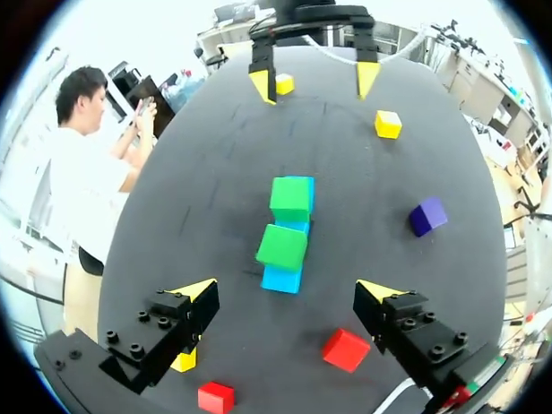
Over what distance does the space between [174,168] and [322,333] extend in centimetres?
32.1

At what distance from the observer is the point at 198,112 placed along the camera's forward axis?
0.36 metres

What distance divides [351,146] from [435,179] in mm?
134

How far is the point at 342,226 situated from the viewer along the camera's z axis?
19.3 centimetres

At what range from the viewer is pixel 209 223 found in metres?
0.23

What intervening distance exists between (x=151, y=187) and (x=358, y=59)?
1.146ft

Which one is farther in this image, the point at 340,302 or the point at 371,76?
the point at 340,302

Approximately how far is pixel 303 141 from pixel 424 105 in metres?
0.29

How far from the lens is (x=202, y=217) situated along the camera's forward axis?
9.15 inches

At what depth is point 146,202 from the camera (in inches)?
10.64

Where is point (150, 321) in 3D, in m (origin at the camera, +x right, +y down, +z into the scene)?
(-0.052, 0.046, 0.054)

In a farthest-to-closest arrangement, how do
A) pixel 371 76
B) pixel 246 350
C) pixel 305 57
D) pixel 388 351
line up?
pixel 305 57
pixel 246 350
pixel 371 76
pixel 388 351

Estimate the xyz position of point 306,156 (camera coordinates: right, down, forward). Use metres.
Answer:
(0.040, -0.067, 0.242)

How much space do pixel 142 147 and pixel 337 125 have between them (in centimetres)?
67.2

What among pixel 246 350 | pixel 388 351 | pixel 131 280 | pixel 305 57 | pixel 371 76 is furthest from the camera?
pixel 305 57

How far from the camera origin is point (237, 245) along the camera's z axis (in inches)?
8.14

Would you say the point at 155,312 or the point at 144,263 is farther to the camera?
the point at 144,263

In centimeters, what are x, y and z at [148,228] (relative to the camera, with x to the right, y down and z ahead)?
(-20.1, 3.2, 24.5)

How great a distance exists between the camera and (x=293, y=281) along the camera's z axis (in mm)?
151

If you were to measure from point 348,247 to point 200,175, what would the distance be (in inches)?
8.88

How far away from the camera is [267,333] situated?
15.9 cm

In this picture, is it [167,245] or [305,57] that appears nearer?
[167,245]

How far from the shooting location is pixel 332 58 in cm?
38.5
